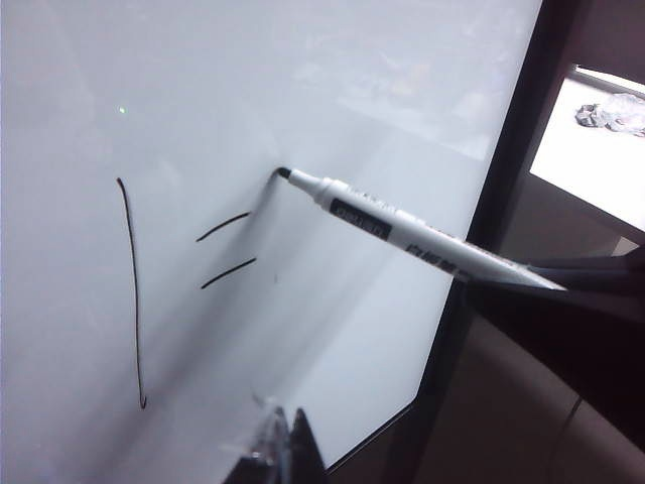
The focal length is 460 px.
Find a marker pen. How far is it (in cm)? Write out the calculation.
Pixel: (462, 259)
Opposite edges: (279, 174), (513, 283)
Size in pixels = √((513 - 279)² + (283 - 174)²) = 258 px
Real size ≈ 11.1 cm
Depth = focal length × real size / size in pixels = 460 × 11.1 / 258 = 19.8 cm
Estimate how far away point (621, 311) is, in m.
0.154
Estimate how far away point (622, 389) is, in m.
0.158
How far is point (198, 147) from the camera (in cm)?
18.0
